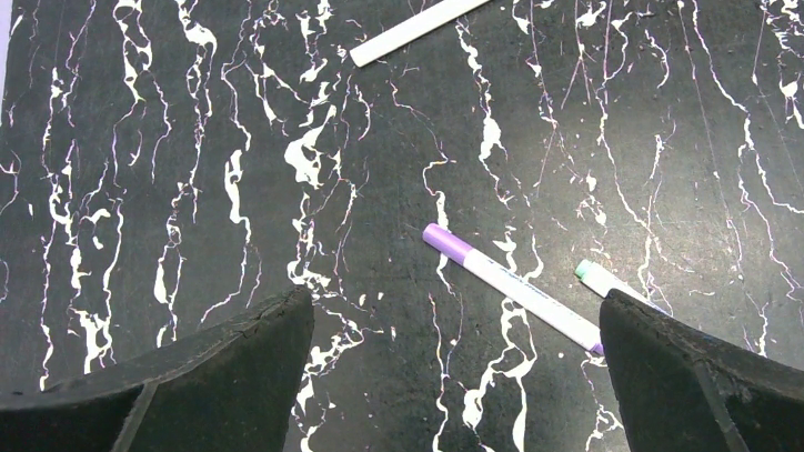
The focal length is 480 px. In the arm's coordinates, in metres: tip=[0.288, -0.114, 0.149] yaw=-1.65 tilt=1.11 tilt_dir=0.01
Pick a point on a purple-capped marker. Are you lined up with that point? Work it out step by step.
Purple-capped marker: at (541, 304)
Going straight down, the gripper lands at: (496, 325)
Gap right in the image ≈ 0.025 m
Gap up in the image ≈ 0.010 m
Image right, in the arm's axes = (cos(yaw), sin(yaw)) = (cos(-1.65), sin(-1.65)) = (-0.079, -0.997)
Image up, in the arm's axes = (-sin(yaw), cos(yaw)) = (0.997, -0.079)
Move = gap right × image right + gap up × image up = 0.025 × (-0.079, -0.997) + 0.010 × (0.997, -0.079) = (0.008, -0.026) m
Target = tip + move = (0.288, -0.114) + (0.008, -0.026) = (0.296, -0.140) m
Length of the move = √(0.008² + (-0.026)²) = 0.027 m
Lined up (within 0.02 m)? 0.027 ≥ 0.02, so no
